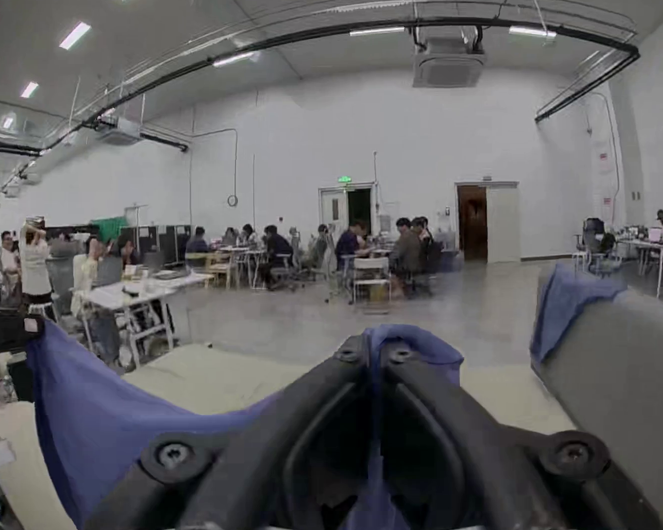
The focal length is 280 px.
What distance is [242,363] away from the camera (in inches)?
58.39

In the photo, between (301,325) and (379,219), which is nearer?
(301,325)

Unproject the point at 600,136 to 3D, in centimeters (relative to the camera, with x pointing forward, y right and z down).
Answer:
(454.2, 698.4, -314.3)

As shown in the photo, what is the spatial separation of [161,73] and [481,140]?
8.547m

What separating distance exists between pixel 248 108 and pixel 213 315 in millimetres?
6634

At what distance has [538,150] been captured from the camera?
5.613 metres

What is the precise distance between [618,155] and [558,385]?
7386 millimetres

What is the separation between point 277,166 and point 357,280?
5102 millimetres

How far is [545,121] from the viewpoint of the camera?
17.699ft

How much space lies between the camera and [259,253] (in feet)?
17.462

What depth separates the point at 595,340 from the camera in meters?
0.593

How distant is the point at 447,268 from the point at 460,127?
371.8 cm

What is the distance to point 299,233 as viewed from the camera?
17.570ft

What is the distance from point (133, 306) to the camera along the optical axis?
5.914 feet

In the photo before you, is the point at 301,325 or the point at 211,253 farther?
the point at 211,253

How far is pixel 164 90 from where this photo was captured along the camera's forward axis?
21.838 feet

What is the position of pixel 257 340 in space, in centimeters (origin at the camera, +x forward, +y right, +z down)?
(308.0, -82.8, 85.0)

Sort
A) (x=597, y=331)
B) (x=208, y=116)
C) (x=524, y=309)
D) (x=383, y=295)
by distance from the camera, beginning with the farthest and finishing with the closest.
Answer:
(x=208, y=116) > (x=383, y=295) > (x=524, y=309) > (x=597, y=331)

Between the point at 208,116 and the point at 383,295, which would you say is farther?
the point at 208,116

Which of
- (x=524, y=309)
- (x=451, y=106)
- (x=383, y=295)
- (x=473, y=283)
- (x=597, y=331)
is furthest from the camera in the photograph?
(x=451, y=106)

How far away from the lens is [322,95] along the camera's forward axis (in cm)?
698.3

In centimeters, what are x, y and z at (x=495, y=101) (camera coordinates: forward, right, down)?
(573.9, 426.7, -424.8)

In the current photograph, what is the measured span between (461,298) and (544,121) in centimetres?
580.1
